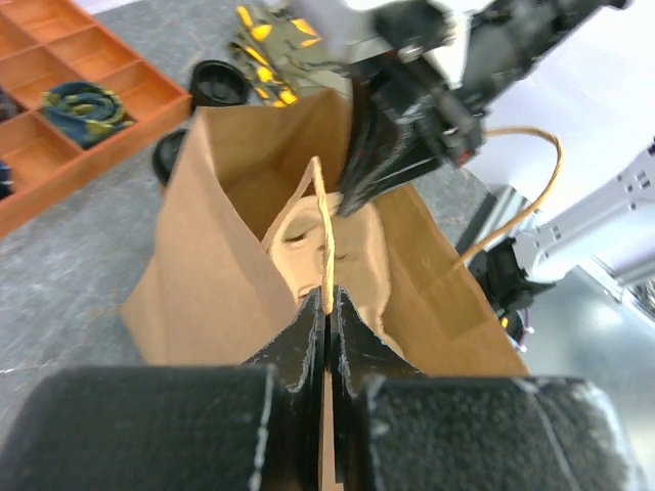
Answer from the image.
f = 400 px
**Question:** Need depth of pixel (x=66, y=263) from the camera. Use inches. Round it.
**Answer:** 18 in

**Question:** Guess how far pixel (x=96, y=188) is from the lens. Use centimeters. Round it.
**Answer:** 51 cm

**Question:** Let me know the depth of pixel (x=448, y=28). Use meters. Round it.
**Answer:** 0.14 m

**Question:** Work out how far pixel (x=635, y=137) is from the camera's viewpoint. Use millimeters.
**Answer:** 656 mm

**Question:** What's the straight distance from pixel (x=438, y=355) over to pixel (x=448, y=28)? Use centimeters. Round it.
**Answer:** 23 cm

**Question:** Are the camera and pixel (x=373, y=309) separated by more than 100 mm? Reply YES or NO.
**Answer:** YES

